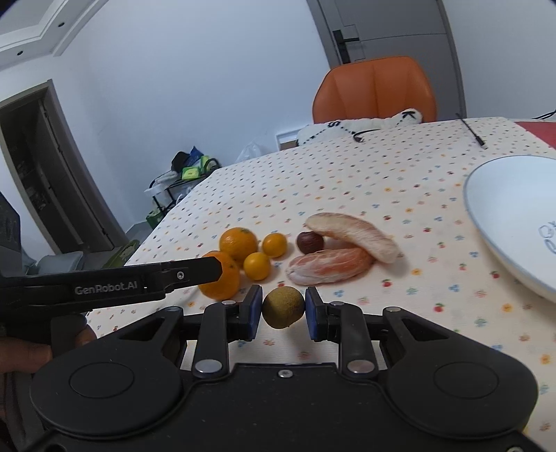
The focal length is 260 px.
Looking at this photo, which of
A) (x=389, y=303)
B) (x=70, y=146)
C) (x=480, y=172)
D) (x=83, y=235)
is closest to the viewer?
(x=389, y=303)

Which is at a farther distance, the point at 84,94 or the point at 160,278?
the point at 84,94

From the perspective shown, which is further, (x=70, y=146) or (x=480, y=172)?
(x=70, y=146)

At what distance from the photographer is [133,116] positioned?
180.7 centimetres

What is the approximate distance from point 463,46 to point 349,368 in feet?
5.92

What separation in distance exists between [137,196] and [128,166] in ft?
1.12

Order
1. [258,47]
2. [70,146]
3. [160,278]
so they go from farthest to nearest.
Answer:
1. [70,146]
2. [258,47]
3. [160,278]

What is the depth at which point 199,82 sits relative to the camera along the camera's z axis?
159.1 cm

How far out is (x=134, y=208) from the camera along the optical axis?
2.40 metres

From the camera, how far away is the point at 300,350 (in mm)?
160

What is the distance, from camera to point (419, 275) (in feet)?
0.58

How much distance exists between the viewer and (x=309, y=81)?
1.49 metres

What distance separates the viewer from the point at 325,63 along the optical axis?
1394mm

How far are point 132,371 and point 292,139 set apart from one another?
5.729 ft

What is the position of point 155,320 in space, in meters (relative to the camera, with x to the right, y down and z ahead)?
(-0.046, 0.032, 0.080)

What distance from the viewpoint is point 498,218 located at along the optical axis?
0.570ft

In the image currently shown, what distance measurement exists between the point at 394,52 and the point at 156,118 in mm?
1828

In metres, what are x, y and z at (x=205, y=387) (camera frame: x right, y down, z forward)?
(-0.018, 0.036, 0.049)

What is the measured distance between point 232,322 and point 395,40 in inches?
70.12

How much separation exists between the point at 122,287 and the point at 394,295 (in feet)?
0.57

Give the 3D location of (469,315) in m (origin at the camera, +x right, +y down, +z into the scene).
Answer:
(0.120, 0.057, 0.132)

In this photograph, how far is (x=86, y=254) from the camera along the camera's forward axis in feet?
8.96

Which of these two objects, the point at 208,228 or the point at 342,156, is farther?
the point at 342,156
